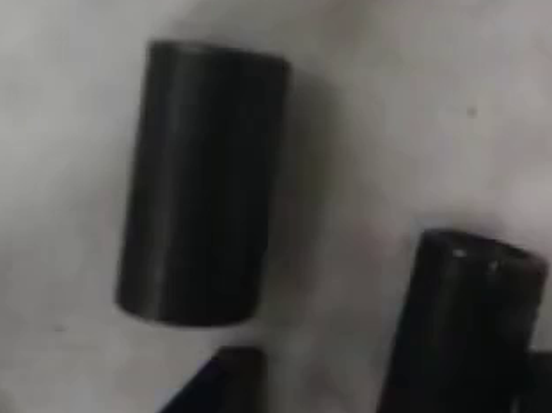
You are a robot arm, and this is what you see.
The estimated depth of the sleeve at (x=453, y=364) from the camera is 10.9 cm.
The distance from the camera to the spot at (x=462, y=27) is 11.9 cm.
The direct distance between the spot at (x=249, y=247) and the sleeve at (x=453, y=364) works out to 3.0 cm.
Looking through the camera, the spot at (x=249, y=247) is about 10.9 cm away.
